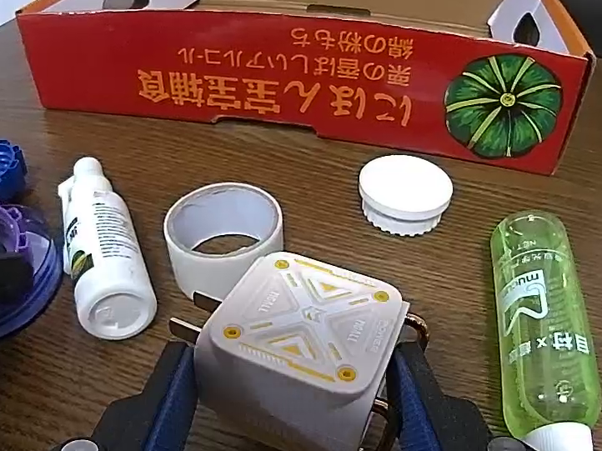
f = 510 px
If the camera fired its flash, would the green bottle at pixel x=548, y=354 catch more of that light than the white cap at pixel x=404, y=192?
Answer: yes
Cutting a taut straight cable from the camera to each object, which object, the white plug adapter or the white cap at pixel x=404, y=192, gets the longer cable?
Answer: the white cap
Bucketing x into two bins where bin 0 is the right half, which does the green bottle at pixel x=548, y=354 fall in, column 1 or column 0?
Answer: column 0
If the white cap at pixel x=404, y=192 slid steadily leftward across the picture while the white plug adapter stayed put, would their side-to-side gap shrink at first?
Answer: yes
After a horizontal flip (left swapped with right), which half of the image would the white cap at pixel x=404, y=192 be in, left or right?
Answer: left
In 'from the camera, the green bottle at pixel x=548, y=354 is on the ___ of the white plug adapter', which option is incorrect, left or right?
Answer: left
